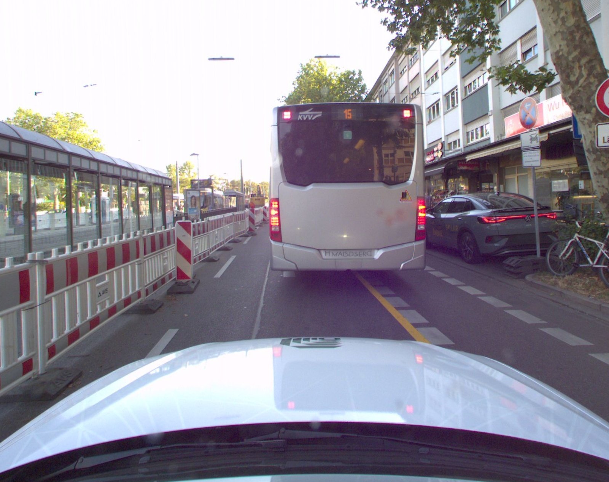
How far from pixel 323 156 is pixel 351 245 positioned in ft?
4.75

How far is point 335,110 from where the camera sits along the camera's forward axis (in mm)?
5675

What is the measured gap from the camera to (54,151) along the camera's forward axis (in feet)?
24.5

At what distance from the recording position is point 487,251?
7.94 meters

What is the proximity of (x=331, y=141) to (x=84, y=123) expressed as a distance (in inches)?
2750

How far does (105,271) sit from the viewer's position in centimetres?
429

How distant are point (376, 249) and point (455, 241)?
4135 millimetres

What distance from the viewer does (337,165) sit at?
19.0ft

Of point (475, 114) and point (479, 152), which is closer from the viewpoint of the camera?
point (479, 152)

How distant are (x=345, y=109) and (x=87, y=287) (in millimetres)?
4270

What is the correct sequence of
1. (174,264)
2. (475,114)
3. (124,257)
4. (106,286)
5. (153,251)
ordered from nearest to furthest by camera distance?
(106,286) < (124,257) < (153,251) < (174,264) < (475,114)

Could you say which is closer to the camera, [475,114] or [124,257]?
[124,257]

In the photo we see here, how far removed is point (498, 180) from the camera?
18494mm

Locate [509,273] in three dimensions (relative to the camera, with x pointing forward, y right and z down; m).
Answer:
(7.20, 3.95, 0.58)

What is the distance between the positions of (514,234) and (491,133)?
12.9m

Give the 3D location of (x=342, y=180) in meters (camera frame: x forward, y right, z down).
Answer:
(5.75, 0.60, -0.96)

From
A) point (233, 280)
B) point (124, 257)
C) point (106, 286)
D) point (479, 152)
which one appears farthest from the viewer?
point (479, 152)

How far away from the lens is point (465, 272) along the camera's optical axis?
772 centimetres

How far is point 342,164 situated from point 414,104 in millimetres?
1505

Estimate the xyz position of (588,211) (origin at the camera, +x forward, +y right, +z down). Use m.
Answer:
(5.71, 4.42, -0.47)

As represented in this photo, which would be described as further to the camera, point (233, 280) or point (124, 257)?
point (233, 280)

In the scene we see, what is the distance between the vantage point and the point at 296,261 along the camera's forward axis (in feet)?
19.3

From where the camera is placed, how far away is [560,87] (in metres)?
5.43
